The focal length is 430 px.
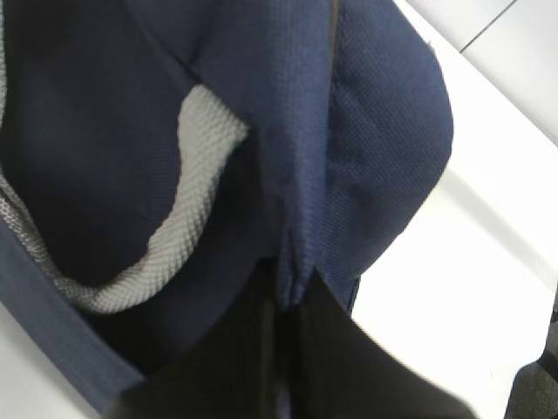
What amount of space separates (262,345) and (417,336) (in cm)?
33.9

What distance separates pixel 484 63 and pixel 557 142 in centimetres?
17.9

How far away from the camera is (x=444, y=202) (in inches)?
19.12

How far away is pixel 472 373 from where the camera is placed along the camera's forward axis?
382 mm

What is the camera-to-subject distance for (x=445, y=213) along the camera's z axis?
0.48 meters

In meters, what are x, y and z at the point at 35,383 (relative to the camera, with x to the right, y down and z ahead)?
(-0.135, 0.105, 0.240)

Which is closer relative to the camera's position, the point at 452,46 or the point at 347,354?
the point at 347,354

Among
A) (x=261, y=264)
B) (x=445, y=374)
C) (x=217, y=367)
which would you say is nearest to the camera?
(x=217, y=367)

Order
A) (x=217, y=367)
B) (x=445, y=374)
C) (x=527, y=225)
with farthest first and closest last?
(x=527, y=225), (x=445, y=374), (x=217, y=367)

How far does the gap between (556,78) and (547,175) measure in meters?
0.16

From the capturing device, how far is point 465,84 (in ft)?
2.17

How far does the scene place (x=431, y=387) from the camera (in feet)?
0.21

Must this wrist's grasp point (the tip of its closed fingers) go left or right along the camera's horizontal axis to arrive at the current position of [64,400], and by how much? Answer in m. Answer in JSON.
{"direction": "left", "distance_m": 0.123}

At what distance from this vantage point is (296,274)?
0.343 ft

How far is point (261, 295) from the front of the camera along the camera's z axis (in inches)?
3.71

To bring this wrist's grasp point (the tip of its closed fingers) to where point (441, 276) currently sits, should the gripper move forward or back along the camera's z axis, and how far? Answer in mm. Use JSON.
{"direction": "forward", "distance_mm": 306}

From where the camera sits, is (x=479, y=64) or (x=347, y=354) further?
(x=479, y=64)

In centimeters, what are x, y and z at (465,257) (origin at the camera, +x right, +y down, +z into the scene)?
(19.6, 6.7, 45.5)

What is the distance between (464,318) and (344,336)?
0.38 meters

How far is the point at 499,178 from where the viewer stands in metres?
0.56

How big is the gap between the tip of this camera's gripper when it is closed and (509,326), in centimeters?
39.8

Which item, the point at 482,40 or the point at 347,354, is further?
the point at 482,40

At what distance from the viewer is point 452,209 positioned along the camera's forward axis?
48.7cm

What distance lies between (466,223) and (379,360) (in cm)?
45.7

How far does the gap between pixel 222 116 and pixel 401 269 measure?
0.34m

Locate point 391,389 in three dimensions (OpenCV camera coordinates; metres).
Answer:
(0.016, 0.027, 0.061)

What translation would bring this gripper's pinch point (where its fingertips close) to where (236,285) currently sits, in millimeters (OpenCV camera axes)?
(-16, -3, 16)
